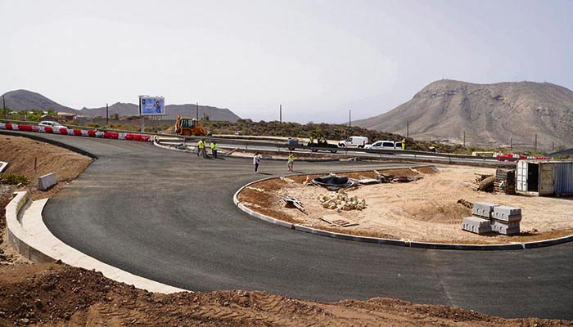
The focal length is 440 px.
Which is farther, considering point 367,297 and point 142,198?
point 142,198

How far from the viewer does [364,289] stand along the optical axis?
11.2m

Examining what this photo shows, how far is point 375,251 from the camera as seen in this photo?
47.3ft

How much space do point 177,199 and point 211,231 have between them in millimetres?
5623

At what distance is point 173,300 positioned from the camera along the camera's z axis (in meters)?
8.98

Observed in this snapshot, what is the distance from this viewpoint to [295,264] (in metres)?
12.9

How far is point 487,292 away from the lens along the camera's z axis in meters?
11.2

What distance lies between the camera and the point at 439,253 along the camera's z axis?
576 inches

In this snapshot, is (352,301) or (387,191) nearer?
(352,301)

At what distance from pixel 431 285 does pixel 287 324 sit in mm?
5145

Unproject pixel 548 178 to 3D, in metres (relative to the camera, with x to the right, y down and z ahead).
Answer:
(16.45, 0.95, 27.56)

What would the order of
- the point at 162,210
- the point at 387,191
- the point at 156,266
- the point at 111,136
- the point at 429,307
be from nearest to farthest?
the point at 429,307 < the point at 156,266 < the point at 162,210 < the point at 387,191 < the point at 111,136

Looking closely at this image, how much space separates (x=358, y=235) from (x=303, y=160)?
939 inches

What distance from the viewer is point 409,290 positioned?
11242 millimetres

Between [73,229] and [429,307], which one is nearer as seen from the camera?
[429,307]

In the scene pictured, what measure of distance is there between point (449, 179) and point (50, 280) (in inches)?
1099

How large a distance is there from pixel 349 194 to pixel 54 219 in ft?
53.7

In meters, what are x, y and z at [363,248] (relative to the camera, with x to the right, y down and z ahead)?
(2.58, 2.86, 14.77)

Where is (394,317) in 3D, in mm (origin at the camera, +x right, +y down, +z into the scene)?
(2185, 3108, 8828)

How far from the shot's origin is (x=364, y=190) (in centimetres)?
2805

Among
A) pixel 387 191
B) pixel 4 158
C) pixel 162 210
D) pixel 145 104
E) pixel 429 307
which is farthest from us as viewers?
pixel 145 104

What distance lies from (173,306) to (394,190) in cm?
2101

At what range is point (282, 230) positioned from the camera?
54.1 ft
